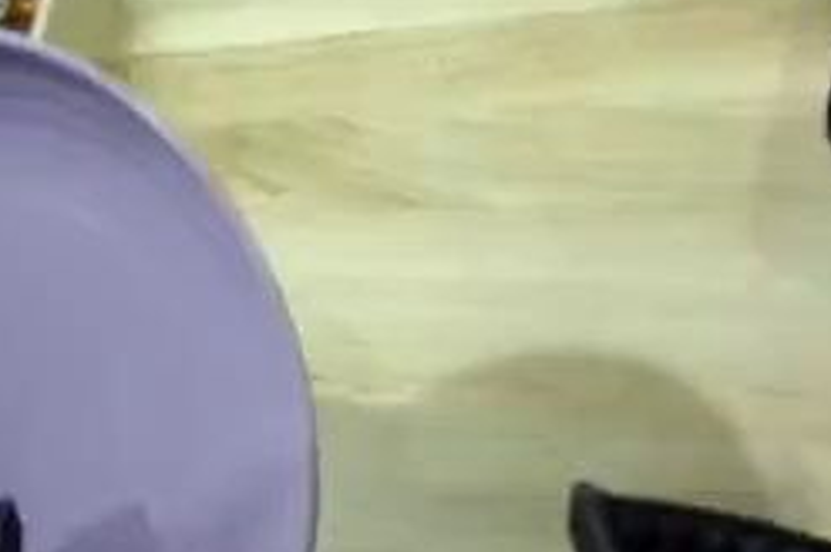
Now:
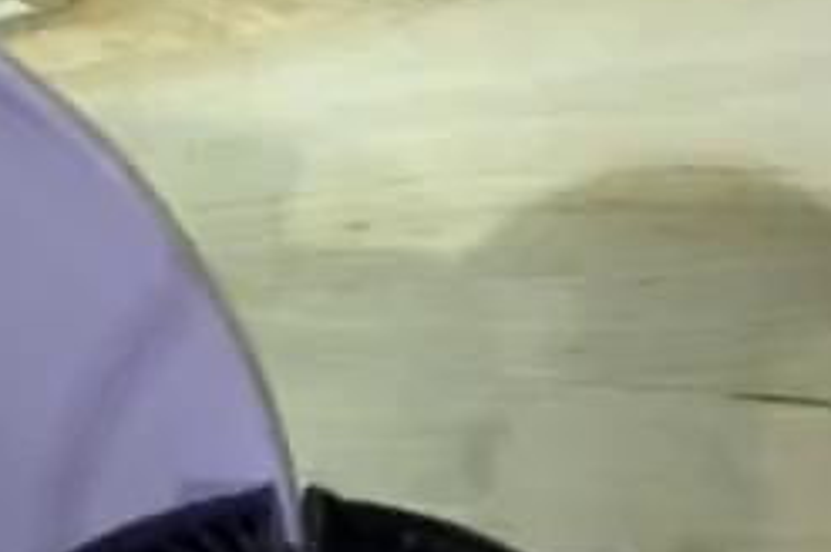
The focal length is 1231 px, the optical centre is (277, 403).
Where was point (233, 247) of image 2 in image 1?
hidden
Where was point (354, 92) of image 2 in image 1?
[324, 267]
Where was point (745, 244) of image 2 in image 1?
[636, 431]
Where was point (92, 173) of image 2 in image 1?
[222, 256]
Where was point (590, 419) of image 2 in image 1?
out of view
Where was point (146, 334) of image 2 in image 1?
[233, 381]
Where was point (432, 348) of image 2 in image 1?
[364, 487]
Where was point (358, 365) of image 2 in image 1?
hidden
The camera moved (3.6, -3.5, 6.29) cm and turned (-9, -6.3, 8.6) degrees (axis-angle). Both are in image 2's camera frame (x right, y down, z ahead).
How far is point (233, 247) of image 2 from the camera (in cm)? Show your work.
Same point in image 1: hidden, so can't triangulate
Estimated depth ≈ 51.4 cm
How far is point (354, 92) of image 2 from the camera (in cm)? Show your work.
Same point in image 1: (324, 267)
Lens distortion: small
With the camera's turn undone = (324, 267) rotated by (9, 6.3, -8.6) degrees = (427, 48)
Parallax in x = 427 − 354 = 73 px
Pixels from centre = 427 − 277 = 150 px
Depth = (focal length × move right − pixels from centre × move ahead) / parallax = (1231 × 3.6 − 150 × 6.29) / 73 = (4431.6 − 943.5) / 73 = 3488.1 / 73 = 47.8 cm
